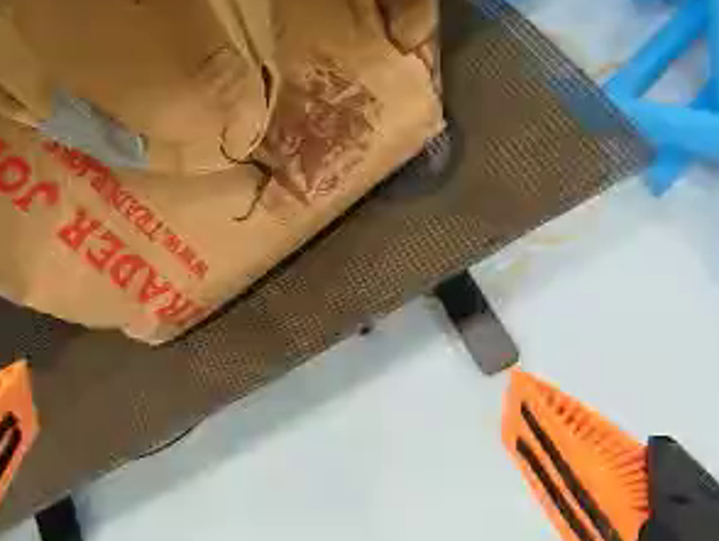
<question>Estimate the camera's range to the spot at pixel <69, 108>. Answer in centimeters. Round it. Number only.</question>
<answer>26</answer>
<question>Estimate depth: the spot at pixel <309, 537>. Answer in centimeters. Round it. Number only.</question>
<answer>99</answer>
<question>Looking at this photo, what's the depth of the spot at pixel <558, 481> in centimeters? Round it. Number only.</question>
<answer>16</answer>
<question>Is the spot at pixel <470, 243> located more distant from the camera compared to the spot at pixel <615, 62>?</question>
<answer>no</answer>
